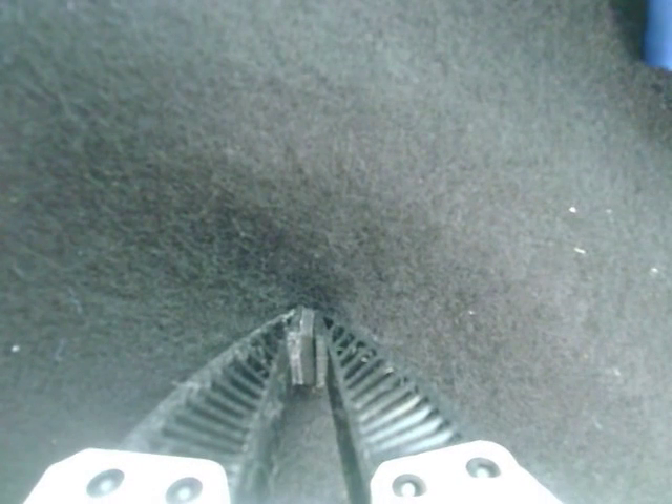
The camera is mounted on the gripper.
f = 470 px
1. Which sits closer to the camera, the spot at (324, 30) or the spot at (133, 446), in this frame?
The spot at (133, 446)
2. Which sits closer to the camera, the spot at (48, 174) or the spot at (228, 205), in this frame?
The spot at (48, 174)
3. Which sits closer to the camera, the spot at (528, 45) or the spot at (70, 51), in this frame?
The spot at (70, 51)
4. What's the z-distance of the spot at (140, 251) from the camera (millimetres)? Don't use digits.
One hundred thirty-three millimetres
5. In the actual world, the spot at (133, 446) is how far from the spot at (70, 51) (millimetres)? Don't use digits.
Ninety-three millimetres
